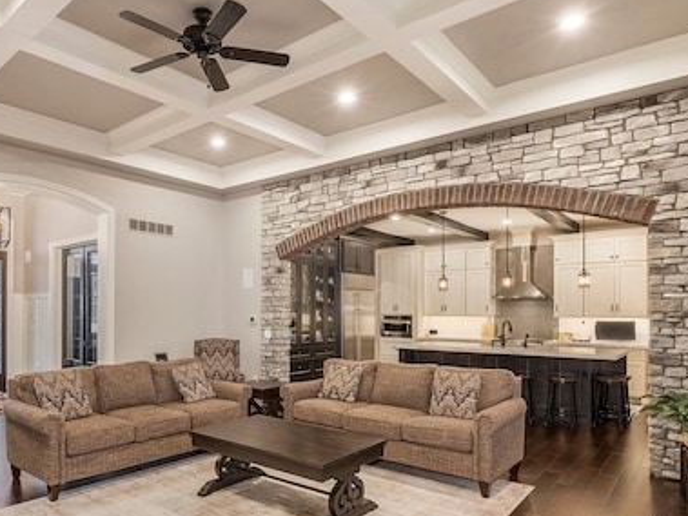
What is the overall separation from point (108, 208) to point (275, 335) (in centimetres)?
276

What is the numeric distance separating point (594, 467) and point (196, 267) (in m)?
5.32

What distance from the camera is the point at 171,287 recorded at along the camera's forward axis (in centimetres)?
715

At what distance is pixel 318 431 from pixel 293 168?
3899 millimetres

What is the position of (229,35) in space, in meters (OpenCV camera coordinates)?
(-0.90, -1.68, 4.17)

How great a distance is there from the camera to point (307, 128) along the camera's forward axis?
6314mm

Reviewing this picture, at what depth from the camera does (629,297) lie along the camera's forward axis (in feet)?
29.6

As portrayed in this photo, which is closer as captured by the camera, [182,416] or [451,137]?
[182,416]

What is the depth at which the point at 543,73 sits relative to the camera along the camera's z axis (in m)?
5.20

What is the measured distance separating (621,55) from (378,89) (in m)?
1.94

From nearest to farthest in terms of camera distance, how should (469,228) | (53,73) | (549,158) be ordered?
(53,73), (549,158), (469,228)

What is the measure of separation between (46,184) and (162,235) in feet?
5.56

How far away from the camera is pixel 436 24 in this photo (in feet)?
12.6

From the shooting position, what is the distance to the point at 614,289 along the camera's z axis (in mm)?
9138

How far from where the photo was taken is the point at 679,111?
490cm

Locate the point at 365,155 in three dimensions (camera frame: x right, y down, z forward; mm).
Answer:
(201, -1155, 6398)

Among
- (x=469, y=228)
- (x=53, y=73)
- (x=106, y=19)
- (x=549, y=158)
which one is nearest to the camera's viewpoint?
(x=106, y=19)

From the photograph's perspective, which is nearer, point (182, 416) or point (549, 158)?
point (182, 416)

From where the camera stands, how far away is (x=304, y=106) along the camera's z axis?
5619 mm

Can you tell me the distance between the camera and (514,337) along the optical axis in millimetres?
10025

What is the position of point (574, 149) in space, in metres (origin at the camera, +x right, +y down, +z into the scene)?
(2.02, -0.94, 5.32)

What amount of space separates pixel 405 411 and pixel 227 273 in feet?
13.4

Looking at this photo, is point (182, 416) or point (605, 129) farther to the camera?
point (605, 129)
